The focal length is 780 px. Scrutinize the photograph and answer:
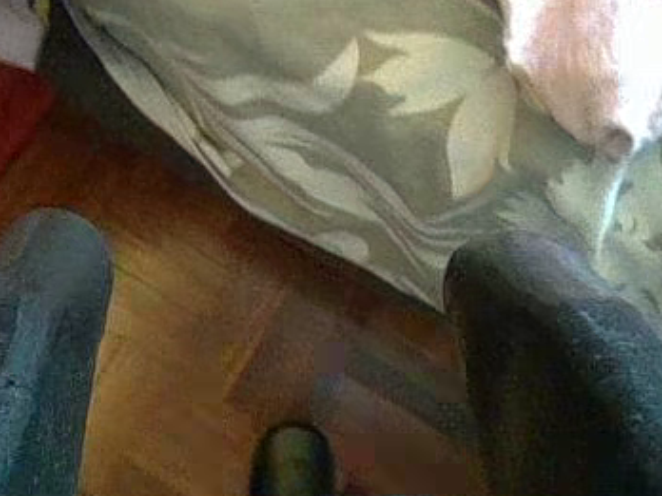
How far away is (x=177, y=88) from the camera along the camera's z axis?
36.8 cm

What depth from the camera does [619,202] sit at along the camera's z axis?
0.295 m

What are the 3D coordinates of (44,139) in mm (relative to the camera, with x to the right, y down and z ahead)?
(-251, -95, 650)

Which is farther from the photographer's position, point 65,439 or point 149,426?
point 149,426

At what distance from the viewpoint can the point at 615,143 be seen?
256mm

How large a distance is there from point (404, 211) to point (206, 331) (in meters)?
0.350

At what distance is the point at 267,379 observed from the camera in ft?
2.192

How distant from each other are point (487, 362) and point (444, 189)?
23.0 centimetres

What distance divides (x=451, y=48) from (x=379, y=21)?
0.089ft

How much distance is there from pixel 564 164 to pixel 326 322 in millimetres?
409

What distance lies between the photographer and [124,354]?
656mm

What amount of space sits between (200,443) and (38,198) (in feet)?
0.839

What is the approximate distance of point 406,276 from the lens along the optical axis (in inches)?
17.85

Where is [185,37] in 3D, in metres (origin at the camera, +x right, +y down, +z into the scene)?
(-0.059, -0.086, 0.308)

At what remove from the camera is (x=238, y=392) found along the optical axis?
0.664 meters

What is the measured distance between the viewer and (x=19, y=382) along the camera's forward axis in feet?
0.201

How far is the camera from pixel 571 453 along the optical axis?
74 millimetres

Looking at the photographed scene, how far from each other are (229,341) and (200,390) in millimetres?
49

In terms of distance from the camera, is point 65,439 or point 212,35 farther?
point 212,35

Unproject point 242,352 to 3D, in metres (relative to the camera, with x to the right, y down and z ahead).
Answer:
(-0.077, 0.090, 0.666)

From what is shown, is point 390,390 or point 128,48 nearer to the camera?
point 128,48

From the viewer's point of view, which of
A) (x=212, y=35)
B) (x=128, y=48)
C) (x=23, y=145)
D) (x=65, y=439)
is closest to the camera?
(x=65, y=439)

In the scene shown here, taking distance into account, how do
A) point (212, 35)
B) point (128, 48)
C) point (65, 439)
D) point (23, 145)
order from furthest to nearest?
1. point (23, 145)
2. point (128, 48)
3. point (212, 35)
4. point (65, 439)
